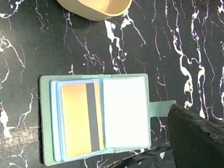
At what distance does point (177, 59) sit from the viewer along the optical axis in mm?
476

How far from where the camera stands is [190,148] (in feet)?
0.398

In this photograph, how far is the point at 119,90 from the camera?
1.254ft

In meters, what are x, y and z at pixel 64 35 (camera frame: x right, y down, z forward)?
(-0.059, -0.061, 0.349)

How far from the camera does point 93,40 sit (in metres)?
0.374

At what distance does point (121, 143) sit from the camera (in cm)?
38.2

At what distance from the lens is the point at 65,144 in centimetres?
33.1

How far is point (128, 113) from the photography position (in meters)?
0.388

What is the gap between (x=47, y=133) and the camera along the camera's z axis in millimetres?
324

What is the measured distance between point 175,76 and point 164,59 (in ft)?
0.122

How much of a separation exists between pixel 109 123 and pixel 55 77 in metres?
0.095

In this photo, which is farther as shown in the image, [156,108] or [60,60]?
[156,108]

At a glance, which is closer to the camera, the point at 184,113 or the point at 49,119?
the point at 184,113

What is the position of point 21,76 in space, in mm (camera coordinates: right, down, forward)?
(-102, -9, 313)

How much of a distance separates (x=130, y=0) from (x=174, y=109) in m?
0.238

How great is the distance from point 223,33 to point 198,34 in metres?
0.078

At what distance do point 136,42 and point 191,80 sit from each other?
13.7 cm

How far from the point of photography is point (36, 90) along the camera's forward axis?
0.324 meters

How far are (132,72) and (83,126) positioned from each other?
4.58 inches

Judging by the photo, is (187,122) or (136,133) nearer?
(187,122)

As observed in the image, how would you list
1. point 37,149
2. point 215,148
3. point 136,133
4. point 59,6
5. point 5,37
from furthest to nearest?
point 136,133, point 59,6, point 37,149, point 5,37, point 215,148

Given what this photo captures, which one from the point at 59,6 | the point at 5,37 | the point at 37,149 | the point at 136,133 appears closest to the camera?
the point at 5,37

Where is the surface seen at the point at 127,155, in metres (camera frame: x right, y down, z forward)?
(0.020, 0.100, 0.406)
